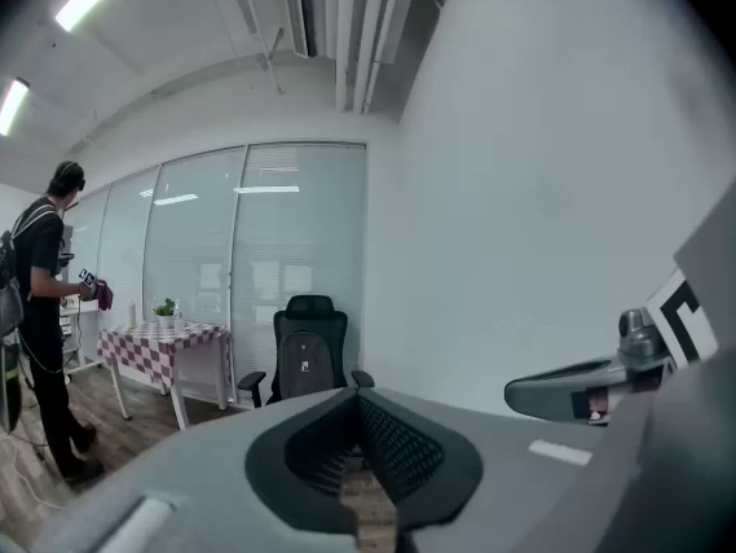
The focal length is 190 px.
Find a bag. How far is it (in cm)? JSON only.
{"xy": [305, 371], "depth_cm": 114.8}
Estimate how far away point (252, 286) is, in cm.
150.4
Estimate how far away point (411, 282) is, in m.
1.32
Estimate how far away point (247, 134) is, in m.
1.42
